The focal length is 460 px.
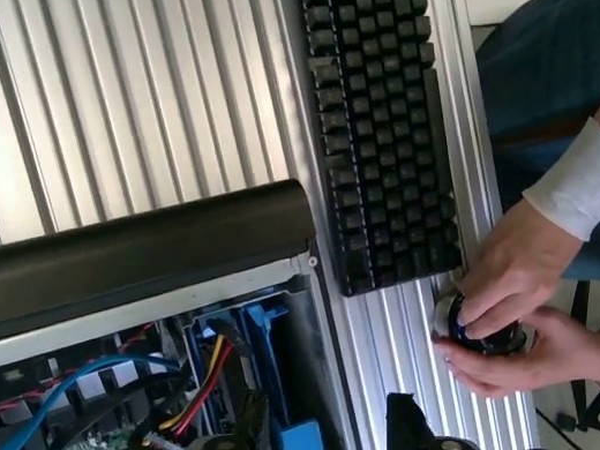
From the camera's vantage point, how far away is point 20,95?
1.100 feet

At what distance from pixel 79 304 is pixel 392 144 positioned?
0.297 metres

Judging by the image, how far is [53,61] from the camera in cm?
34.2

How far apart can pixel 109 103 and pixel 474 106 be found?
34.8 centimetres

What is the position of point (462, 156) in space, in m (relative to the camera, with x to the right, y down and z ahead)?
(0.165, -0.070, 0.465)

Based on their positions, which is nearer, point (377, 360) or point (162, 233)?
point (162, 233)

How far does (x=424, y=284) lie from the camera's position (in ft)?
1.486

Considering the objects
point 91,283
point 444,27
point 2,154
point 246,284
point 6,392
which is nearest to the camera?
point 91,283

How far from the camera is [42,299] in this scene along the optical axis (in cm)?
19.0

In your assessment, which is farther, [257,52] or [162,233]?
[257,52]

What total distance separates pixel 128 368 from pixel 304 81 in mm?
275

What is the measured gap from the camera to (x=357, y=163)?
1.298 feet

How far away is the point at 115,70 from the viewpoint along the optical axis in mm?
356

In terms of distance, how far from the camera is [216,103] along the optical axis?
38.2 centimetres

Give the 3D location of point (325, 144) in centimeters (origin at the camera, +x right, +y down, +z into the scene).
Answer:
(2.2, -6.8, 38.8)

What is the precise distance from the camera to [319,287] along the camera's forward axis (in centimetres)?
23.3

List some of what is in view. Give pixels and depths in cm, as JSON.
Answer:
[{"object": "blue carrier", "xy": [270, 380], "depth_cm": 27.0}, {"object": "black keyboard", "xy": [379, 113], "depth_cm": 39.3}]

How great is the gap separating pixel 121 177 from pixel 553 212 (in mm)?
360
